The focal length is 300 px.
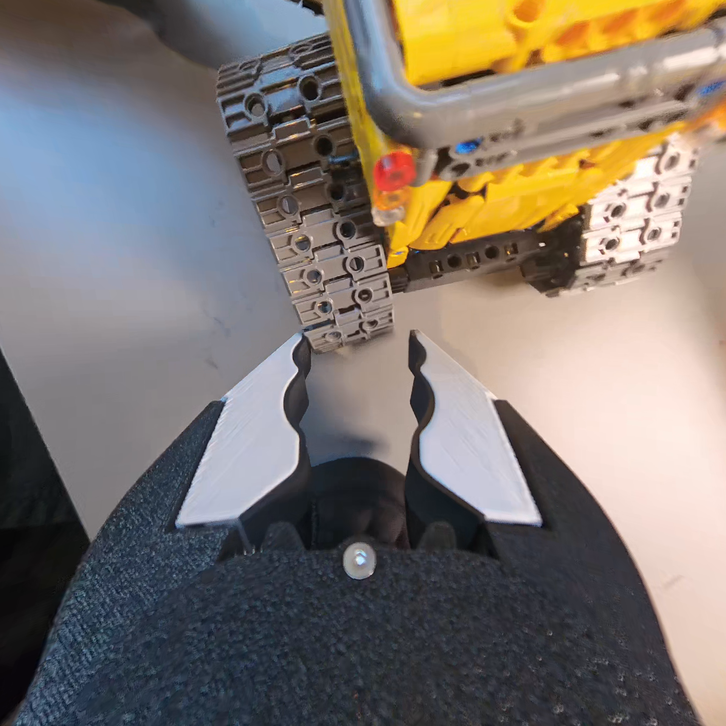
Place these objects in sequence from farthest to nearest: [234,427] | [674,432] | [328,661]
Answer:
[674,432] → [234,427] → [328,661]

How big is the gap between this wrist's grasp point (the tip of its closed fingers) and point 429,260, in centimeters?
4.6

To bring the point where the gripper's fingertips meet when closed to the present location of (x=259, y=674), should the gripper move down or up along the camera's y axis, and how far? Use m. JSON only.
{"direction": "down", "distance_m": 0.055}

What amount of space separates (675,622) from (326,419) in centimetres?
21.4

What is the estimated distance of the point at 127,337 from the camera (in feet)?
0.550

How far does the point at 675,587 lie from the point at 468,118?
244 mm

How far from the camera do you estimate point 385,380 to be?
165mm

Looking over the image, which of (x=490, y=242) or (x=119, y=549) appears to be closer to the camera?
(x=119, y=549)

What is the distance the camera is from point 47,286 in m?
0.168

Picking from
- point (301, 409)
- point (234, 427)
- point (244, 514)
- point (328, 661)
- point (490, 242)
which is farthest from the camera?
point (490, 242)

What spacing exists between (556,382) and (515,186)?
0.115m

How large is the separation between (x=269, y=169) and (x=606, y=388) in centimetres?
18.8

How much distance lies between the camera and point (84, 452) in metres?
0.168

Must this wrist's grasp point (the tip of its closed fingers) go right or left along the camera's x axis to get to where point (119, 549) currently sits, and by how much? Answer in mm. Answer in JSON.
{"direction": "left", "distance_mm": 45}

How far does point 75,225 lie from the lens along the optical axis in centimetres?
16.7

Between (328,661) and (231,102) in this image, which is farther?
(231,102)

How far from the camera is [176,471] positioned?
0.232ft

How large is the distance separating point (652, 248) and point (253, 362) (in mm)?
185

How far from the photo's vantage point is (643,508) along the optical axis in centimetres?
16.2

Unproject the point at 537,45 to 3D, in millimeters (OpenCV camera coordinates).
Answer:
(29, -53, 51)

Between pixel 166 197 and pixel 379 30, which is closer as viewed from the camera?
pixel 379 30

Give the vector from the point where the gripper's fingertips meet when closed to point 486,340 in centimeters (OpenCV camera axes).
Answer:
(6.6, 0.3, 1.1)

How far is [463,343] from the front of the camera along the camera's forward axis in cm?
16.4

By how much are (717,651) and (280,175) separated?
1.012 feet

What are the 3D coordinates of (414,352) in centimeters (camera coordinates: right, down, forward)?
(2.2, -0.4, 12.7)

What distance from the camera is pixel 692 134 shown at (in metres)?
0.078

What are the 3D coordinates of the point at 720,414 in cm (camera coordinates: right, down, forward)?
(18.9, 2.7, 16.1)
